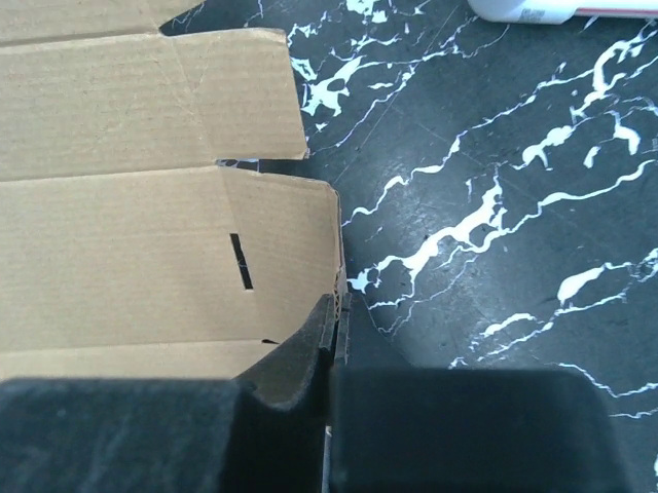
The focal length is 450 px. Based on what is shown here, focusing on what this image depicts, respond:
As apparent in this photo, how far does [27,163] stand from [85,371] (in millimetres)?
108

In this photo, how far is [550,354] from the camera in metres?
0.216

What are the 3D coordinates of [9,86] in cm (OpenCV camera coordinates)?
(-12.3, -6.2, 18.1)

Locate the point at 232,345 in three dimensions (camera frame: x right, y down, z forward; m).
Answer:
(-0.046, 0.048, 0.217)

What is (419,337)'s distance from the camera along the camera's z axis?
22.5 centimetres

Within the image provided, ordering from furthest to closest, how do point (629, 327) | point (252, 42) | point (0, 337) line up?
point (0, 337) > point (629, 327) > point (252, 42)

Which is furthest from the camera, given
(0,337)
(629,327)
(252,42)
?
(0,337)

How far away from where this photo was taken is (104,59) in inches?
6.73

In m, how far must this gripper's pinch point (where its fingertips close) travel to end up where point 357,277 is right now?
0.081

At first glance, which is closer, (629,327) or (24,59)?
(24,59)

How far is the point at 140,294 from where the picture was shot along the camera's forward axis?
0.692ft

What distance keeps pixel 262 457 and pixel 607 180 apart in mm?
230

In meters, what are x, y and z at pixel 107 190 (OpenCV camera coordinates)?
(-0.091, -0.023, 0.191)

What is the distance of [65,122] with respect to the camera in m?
0.182

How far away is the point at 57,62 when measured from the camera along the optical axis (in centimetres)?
17.4

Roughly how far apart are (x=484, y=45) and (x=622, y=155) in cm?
8.9

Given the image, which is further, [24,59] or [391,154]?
[391,154]

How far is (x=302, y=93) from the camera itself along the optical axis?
234 mm

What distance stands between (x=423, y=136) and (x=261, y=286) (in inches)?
4.36

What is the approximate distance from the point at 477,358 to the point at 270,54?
0.169 m

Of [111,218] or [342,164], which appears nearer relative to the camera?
[111,218]

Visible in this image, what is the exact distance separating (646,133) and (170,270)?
23.9 centimetres

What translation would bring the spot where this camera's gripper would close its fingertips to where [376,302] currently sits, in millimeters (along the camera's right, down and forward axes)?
(21, 10, 79)

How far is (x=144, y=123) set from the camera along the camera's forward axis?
0.177 m

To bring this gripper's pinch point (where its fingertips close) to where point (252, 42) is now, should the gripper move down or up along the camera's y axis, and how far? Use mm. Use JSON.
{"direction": "up", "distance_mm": 91}

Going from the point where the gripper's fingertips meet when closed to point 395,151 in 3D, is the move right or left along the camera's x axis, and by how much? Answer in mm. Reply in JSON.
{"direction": "right", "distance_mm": 30}

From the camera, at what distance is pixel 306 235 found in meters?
0.177
